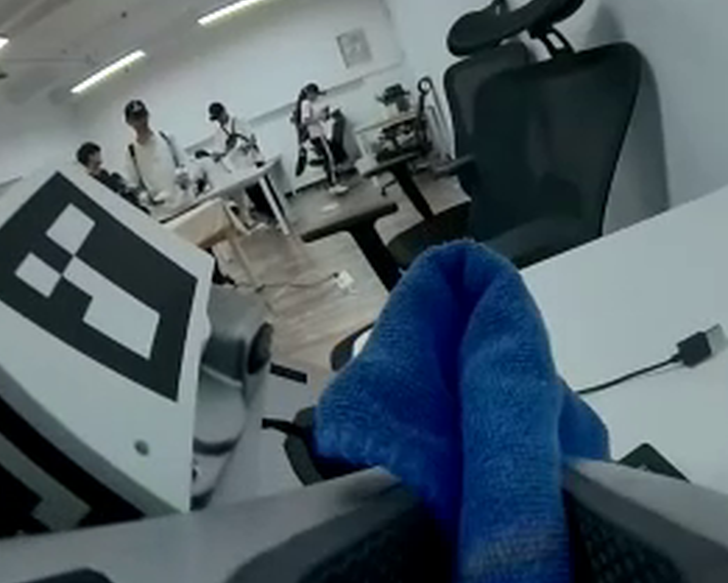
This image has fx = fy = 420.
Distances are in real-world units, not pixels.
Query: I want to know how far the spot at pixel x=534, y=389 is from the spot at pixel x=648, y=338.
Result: Roughly 203 mm.
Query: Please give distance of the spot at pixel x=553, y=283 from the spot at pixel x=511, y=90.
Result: Roughly 803 mm.
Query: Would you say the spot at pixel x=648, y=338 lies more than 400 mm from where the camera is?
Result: No.
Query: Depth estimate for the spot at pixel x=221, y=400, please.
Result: Roughly 135 mm.
